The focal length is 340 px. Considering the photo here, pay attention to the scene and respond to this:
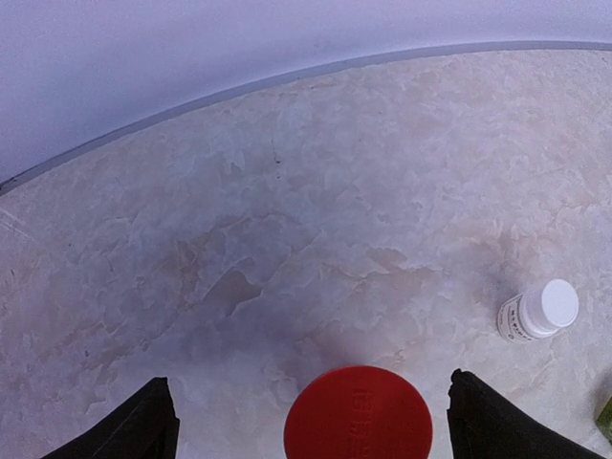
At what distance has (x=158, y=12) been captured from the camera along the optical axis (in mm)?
239

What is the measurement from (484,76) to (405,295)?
10.29 inches

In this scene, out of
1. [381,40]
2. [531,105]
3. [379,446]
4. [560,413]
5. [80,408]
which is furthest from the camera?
[381,40]

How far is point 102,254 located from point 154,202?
66 millimetres

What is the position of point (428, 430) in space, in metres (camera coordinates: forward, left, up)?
(0.095, -0.041, -0.068)

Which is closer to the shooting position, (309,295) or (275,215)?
(309,295)

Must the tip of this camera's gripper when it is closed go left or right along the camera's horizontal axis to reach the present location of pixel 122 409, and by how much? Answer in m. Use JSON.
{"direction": "left", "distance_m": 0.049}

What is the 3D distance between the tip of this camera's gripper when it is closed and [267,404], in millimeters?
125

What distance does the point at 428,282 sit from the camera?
0.733 ft

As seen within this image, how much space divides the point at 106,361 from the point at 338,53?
36.9 cm

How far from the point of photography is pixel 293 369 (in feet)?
0.681

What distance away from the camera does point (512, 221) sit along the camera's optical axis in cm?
23.6

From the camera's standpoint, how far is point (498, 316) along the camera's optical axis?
0.672 feet

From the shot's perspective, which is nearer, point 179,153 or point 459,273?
point 459,273

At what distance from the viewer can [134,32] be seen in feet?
0.813

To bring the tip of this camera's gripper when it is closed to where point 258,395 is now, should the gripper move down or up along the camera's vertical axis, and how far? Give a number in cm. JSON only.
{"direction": "down", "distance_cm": 5.7}

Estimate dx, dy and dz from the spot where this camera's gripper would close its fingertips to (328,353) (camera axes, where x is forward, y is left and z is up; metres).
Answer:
(0.116, -0.013, -0.030)

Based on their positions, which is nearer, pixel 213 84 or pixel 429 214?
pixel 429 214

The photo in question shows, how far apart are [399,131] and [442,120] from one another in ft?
0.151

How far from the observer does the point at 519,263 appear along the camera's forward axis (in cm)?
22.2

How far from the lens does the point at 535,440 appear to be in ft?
0.169

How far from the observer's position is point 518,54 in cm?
32.4

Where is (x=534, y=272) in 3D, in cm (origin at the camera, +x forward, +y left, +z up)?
(21.8, -17.4, -3.2)

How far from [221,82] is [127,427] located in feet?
1.127

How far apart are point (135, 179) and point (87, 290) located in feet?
0.361

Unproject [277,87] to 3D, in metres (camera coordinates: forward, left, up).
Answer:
(0.314, 0.029, 0.141)

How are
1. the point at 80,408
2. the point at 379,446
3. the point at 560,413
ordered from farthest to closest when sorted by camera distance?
1. the point at 80,408
2. the point at 560,413
3. the point at 379,446
